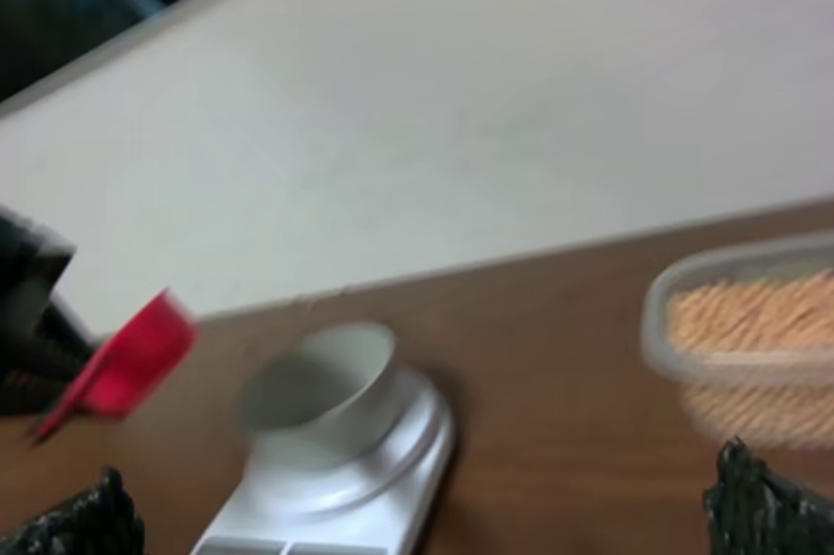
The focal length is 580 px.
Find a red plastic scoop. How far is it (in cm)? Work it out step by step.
Position in the image: (140, 354)
Opposite edges: (92, 356), (138, 402)
Size in the image = sqrt((138 - 92)**2 + (402 - 356)**2) = 65 px
True size ~ 2.9 cm
Depth = focal length * true size / size in the image = 580 * 2.9 / 65 = 25.9 cm
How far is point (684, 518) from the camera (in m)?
0.293
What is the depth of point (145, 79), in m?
0.671
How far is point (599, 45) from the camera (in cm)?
51.1
